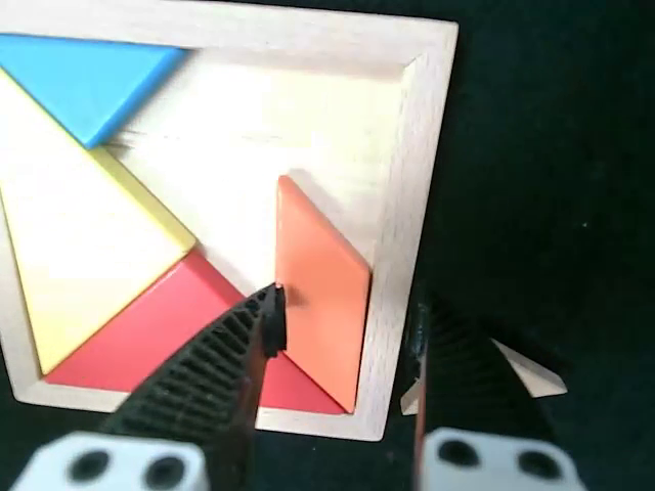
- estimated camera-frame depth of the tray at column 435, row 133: 0.11 meters
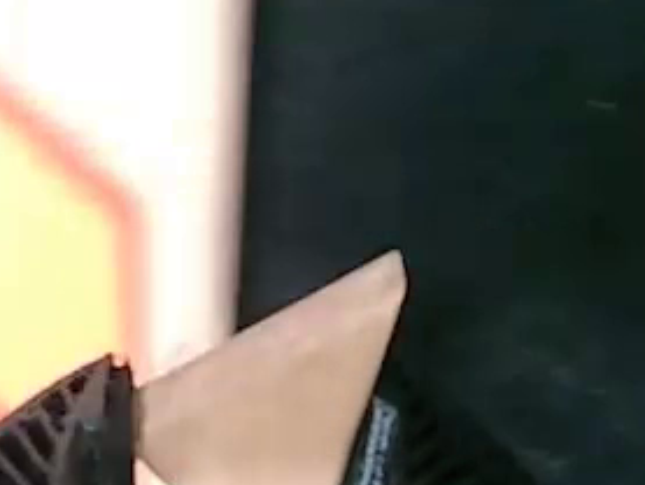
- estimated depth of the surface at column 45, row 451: 0.11 meters
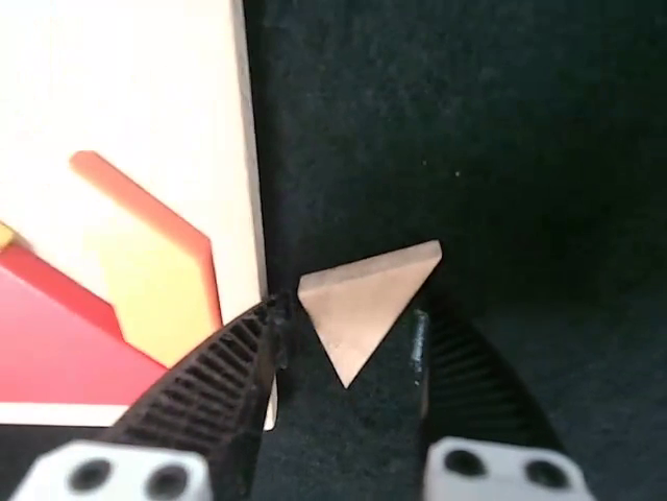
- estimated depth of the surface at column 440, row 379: 0.10 meters
